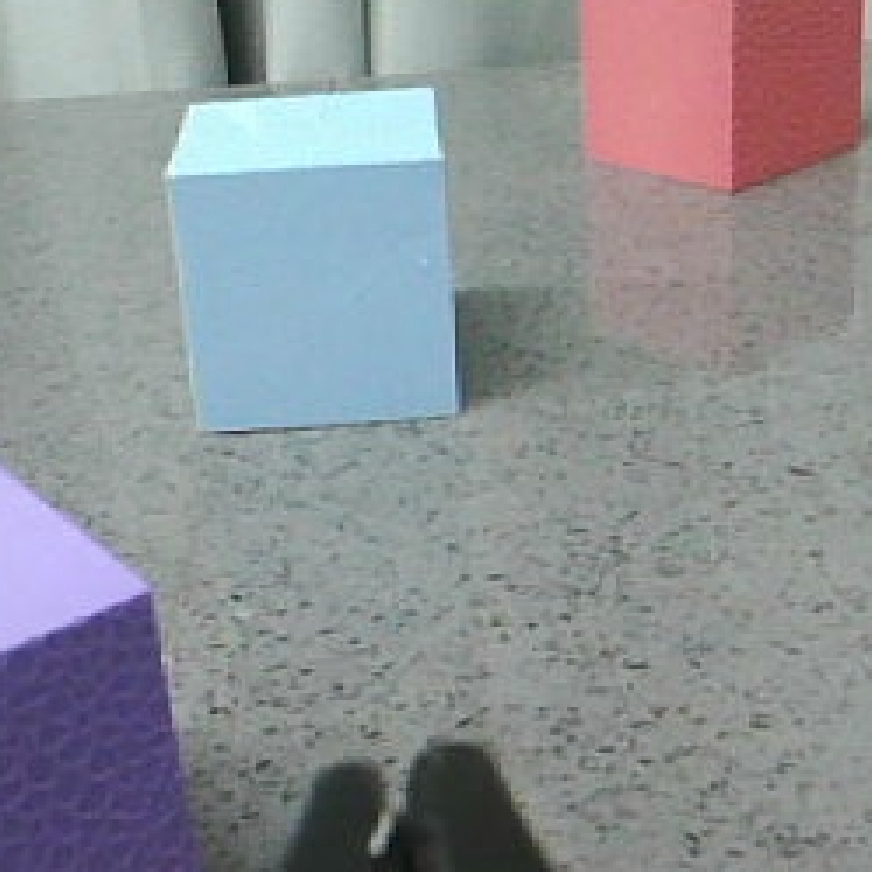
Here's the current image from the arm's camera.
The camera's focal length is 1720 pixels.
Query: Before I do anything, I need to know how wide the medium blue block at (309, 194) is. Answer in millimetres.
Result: 59 mm
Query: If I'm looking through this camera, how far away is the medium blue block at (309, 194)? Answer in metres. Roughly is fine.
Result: 0.37 m
